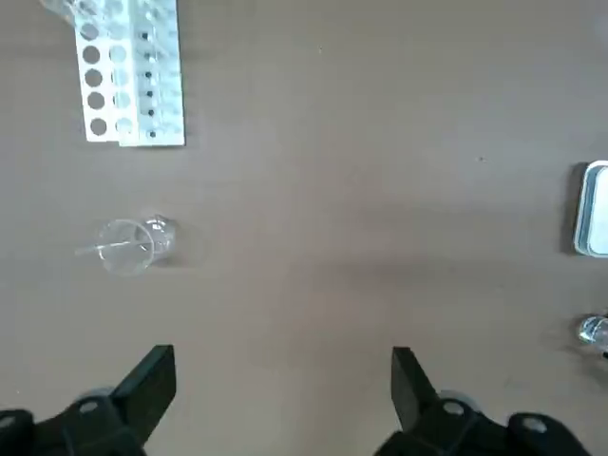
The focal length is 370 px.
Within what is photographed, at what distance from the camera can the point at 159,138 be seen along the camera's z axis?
22.43 inches

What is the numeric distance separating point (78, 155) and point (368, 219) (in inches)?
18.62

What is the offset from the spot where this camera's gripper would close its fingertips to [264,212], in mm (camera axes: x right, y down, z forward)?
(-58, -84, 438)

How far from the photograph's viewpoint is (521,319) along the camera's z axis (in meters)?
0.623

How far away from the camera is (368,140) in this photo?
0.578 m

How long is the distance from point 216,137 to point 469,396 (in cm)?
61.6

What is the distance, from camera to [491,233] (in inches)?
23.66

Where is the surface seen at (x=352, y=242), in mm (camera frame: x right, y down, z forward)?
(77, 15, 602)

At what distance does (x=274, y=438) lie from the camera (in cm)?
65.3

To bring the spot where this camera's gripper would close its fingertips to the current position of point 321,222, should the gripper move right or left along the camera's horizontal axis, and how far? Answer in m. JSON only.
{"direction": "right", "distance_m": 0.034}

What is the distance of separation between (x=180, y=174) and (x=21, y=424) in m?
0.529

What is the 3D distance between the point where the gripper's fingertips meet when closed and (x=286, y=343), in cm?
49.1

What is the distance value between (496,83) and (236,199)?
445 mm

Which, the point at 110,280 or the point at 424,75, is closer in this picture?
the point at 424,75

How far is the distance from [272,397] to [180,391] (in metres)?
0.161

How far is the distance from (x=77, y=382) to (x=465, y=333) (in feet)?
2.223

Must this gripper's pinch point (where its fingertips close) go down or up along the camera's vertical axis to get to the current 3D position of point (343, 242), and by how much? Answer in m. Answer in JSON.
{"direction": "up", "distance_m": 0.035}

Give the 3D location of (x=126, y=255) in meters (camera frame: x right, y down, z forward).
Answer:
(-0.294, 0.036, 0.604)

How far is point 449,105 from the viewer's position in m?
0.571

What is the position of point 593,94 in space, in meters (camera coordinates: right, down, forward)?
(0.448, -0.216, 0.570)

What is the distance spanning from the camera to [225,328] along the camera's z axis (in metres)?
0.623

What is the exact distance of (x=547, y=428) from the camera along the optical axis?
0.283 feet

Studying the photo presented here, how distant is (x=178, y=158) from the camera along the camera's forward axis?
581 mm

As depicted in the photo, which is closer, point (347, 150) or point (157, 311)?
point (347, 150)
